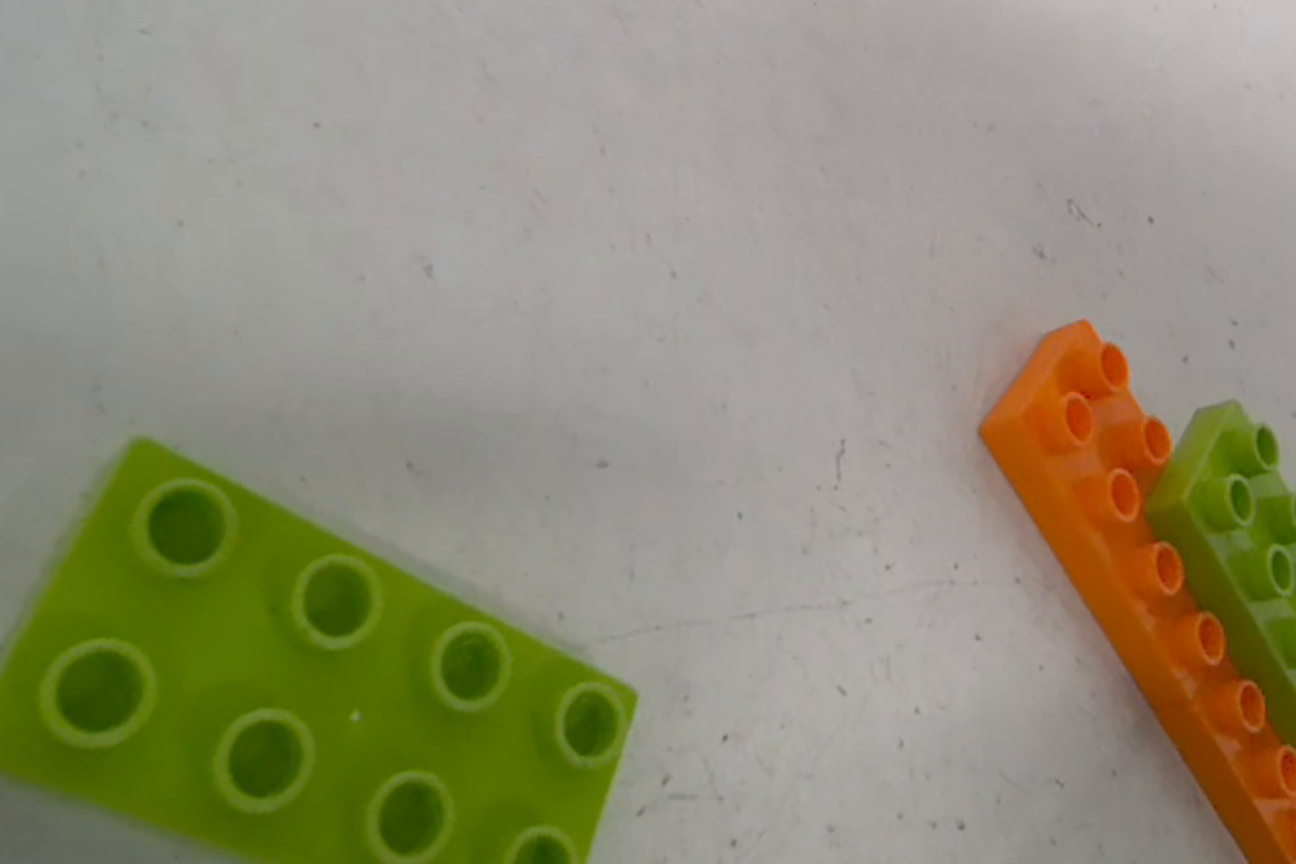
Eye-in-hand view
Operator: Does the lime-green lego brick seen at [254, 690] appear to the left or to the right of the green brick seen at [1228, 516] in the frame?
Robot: left
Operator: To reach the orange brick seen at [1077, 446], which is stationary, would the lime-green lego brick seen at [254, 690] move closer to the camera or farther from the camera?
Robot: farther
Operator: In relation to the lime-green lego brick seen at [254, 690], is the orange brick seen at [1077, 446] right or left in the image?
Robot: right
